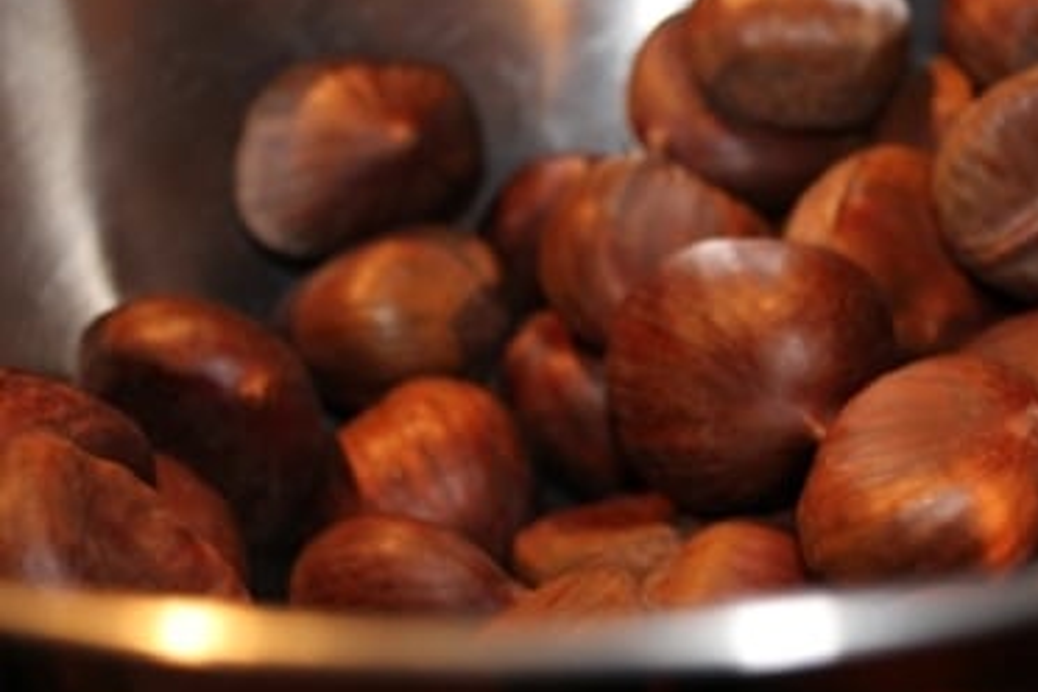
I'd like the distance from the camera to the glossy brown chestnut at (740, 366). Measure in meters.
~0.311 meters
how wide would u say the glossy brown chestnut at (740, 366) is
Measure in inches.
~1.2 inches
